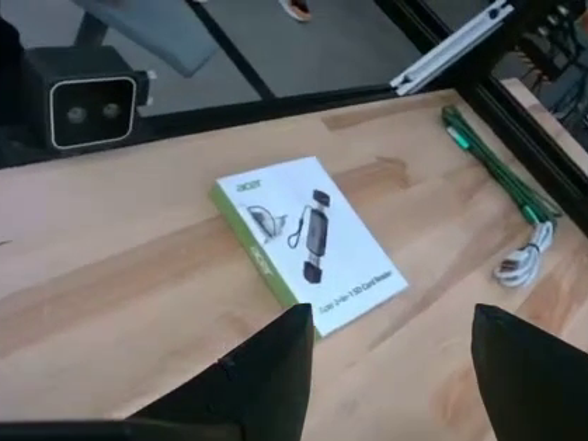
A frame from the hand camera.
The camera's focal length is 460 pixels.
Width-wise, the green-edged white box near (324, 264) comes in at 11.4 cm.
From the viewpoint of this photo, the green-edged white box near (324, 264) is 28.1 cm away.
